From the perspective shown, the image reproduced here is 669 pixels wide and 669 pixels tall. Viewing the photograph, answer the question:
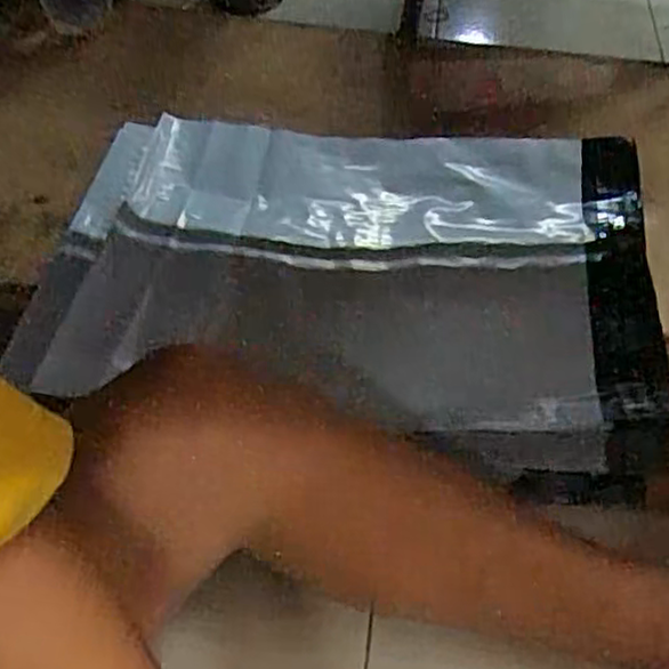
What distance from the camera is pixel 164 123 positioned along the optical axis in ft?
2.632

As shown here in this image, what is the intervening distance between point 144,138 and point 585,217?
1.428ft

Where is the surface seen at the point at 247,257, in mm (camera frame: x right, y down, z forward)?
(-76, -68, 700)

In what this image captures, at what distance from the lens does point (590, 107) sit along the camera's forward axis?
35.70 inches

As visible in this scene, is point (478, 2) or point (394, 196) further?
point (478, 2)

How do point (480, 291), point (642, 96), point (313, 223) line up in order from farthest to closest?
point (642, 96) > point (313, 223) > point (480, 291)

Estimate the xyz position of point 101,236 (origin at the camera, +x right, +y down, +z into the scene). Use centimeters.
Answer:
(-21.0, -8.8, 72.3)

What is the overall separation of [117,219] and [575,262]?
1.321 ft

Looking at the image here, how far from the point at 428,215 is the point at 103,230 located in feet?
0.954

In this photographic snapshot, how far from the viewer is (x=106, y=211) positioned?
71.9 centimetres

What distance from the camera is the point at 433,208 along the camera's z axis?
28.21 inches

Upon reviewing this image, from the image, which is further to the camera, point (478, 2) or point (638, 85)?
point (478, 2)

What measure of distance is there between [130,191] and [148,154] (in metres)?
0.061

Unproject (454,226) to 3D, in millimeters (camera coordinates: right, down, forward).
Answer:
(108, -97, 712)

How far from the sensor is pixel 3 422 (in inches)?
12.43

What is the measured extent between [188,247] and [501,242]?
276 mm

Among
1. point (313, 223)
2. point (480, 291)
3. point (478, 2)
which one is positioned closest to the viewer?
point (480, 291)

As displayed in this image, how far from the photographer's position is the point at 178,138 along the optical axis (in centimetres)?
79.8

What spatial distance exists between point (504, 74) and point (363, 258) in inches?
15.02

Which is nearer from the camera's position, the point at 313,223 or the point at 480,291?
the point at 480,291

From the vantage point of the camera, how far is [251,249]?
70.0 centimetres

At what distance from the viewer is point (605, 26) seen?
3.730 ft

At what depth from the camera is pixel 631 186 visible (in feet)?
2.299
